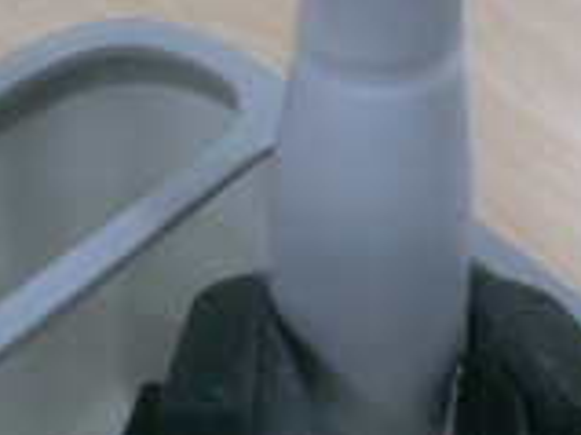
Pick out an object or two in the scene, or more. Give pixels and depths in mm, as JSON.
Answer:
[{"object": "utensil", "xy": [374, 191], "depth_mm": 78}]

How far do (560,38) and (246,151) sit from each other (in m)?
0.21

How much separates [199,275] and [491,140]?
168 millimetres

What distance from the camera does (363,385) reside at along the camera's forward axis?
8.7 cm

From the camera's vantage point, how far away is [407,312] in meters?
0.08

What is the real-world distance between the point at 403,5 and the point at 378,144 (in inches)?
0.50

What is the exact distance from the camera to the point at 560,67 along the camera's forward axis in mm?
283

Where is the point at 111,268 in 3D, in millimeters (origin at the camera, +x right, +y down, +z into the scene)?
(-24, 7, 106)

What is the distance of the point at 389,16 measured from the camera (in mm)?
73

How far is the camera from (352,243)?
0.263 feet

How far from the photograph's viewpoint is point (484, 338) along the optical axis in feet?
0.29

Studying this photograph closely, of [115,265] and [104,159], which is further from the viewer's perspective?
[104,159]

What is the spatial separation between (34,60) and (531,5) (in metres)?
0.23

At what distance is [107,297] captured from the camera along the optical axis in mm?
110

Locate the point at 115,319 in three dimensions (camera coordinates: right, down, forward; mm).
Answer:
(-25, 15, 114)

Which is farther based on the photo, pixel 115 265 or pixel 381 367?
pixel 115 265

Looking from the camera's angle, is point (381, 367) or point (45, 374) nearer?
point (381, 367)

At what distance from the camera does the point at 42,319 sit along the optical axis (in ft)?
0.33
